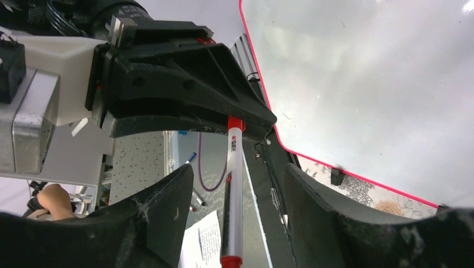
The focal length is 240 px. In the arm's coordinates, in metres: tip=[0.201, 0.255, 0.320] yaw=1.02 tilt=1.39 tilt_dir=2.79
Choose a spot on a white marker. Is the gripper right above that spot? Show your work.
White marker: pixel (233, 185)
Spot straight below the gripper: (237, 166)
Error right in the picture: about 0.006 m
Error up in the picture: about -0.014 m
Picture right, in the arm's axes = (cos(yaw), sin(yaw)) = (cos(1.02), sin(1.02)) = (0.523, 0.852)
Picture up, in the arm's axes = (-sin(yaw), cos(yaw)) = (-0.852, 0.523)
Move = error right * picture right + error up * picture up = 0.006 * (0.523, 0.852) + (-0.014) * (-0.852, 0.523) = (0.015, -0.002) m
Target = tip + move = (0.201, 0.255) + (0.015, -0.002) = (0.216, 0.253) m
Length of the move = sqrt(0.015^2 + (-0.002)^2) = 0.015 m
Lined up (within 0.02 m)? 0.015 < 0.02, so yes
